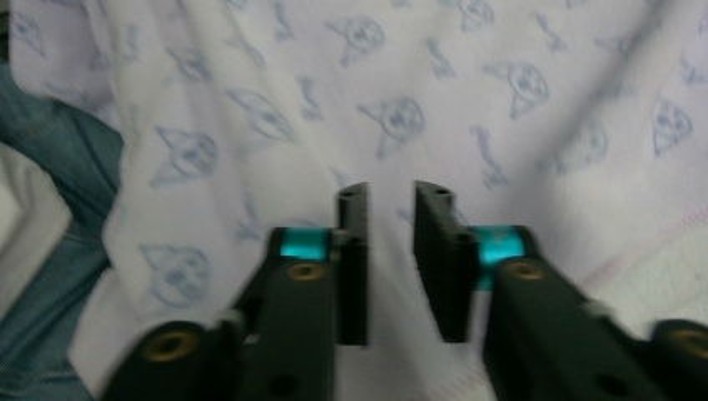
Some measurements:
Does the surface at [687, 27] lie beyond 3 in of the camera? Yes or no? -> Yes
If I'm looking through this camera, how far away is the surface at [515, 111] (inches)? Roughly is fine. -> Roughly 6 in
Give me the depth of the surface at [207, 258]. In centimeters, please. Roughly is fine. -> Roughly 12 cm
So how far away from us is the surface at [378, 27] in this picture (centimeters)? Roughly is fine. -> Roughly 18 cm
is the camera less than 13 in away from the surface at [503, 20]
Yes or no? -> Yes
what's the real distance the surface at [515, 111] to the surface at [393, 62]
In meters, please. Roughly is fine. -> Roughly 0.06 m
